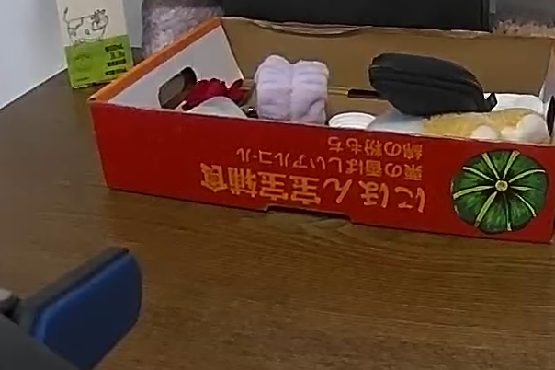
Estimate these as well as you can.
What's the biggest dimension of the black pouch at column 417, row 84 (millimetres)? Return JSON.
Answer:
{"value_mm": 74}
